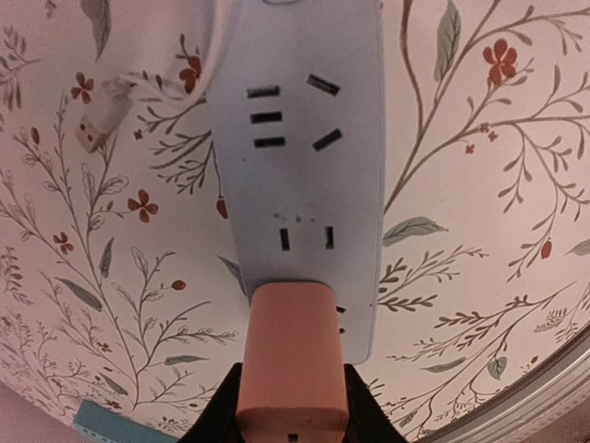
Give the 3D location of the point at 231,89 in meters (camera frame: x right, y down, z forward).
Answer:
(-0.014, -0.030, 0.070)

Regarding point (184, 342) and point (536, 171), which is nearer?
point (536, 171)

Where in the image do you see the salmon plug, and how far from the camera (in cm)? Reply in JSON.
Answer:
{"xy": [290, 346], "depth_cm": 7.3}

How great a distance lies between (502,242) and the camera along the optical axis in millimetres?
116

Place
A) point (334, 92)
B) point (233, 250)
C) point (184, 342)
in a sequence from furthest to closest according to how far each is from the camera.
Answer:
point (184, 342), point (233, 250), point (334, 92)

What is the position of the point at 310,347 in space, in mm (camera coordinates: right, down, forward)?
(4, 32, 73)

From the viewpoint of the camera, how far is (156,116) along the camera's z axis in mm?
102

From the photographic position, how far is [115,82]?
0.096 metres

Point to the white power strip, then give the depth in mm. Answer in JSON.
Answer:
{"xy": [300, 185], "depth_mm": 81}

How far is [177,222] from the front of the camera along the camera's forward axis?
0.123 meters

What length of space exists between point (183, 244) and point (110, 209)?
0.123 ft

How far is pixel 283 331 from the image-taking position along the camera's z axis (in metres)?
0.077

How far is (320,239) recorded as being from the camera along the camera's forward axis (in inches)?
3.48

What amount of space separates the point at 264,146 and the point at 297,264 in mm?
37

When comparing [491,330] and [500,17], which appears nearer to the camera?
[500,17]

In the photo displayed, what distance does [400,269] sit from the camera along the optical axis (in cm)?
12.6

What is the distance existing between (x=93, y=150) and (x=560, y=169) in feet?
0.637

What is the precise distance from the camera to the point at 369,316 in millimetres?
103

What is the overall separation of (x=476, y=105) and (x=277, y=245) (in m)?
0.082
